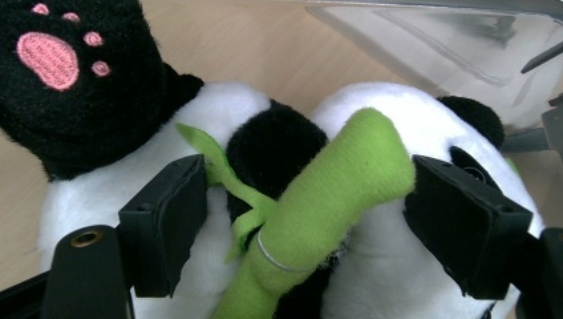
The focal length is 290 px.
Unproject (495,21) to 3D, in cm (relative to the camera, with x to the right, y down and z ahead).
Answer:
(20.3, -13.1, 27.1)

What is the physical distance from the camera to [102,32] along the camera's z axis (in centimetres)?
7.1

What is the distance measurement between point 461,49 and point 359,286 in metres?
0.255

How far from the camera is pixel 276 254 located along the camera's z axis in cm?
7.4

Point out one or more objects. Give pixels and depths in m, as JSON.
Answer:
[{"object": "green bamboo stalk", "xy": [332, 193], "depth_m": 0.070}, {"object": "panda plush", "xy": [410, 265], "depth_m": 0.091}]

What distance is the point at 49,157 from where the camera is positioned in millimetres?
81

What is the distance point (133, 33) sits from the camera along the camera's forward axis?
75 millimetres

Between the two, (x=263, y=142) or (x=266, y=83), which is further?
(x=266, y=83)

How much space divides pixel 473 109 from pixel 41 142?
16.8 cm

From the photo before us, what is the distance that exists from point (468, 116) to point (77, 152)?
156 millimetres

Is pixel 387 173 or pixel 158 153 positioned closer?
pixel 387 173

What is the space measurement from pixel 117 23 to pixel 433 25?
10.82 inches

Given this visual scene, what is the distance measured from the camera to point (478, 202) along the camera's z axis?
64 millimetres

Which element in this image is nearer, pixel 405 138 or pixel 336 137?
pixel 336 137

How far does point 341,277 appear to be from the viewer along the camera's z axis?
0.333 feet

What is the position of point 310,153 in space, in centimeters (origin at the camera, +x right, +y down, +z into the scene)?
(0.9, -0.2, 9.5)

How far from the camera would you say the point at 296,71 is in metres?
0.233

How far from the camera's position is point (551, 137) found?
124mm
